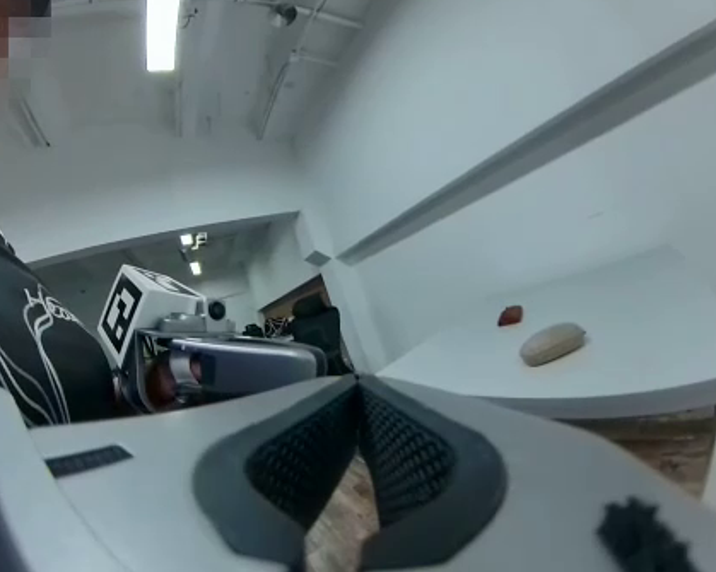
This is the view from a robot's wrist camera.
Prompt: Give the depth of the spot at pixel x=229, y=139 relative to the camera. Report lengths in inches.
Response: The depth is 71.0 in.

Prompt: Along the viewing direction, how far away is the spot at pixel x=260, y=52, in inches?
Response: It's 49.2 in away.

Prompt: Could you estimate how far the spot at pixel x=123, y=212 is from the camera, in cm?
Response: 140.4 cm.

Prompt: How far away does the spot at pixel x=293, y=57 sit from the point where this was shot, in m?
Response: It's about 1.203 m away.

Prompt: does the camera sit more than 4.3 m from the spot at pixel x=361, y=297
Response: nope

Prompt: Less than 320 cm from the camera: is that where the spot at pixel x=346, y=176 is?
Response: yep

